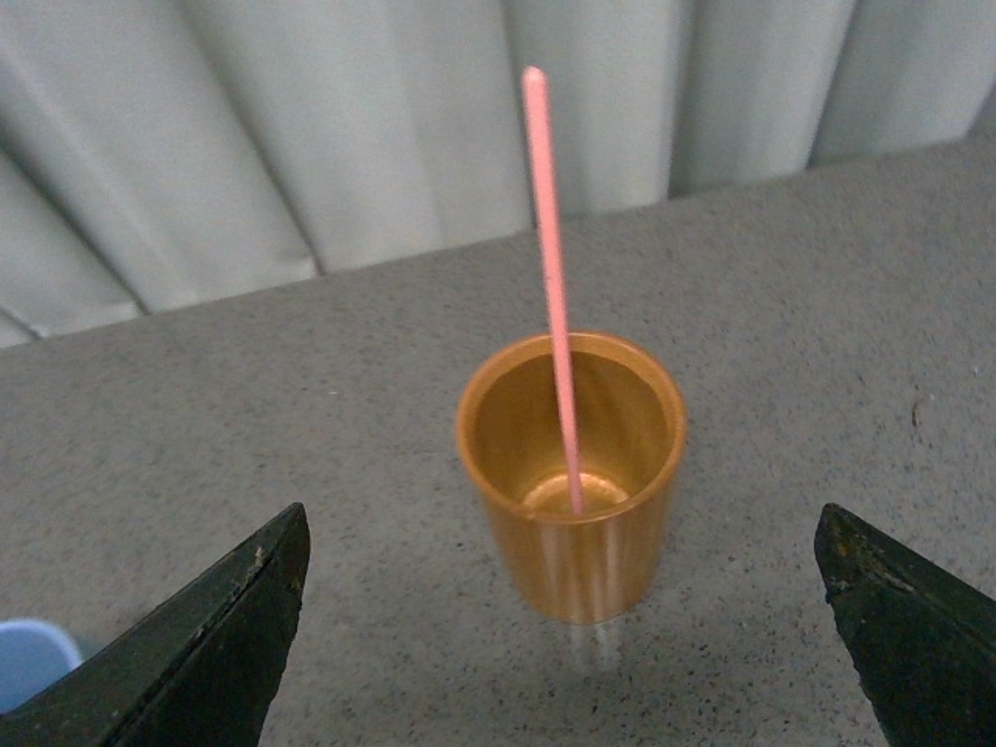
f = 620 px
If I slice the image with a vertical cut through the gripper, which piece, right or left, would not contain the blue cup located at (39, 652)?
right
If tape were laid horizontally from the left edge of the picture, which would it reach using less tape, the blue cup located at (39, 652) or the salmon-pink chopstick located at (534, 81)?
the blue cup
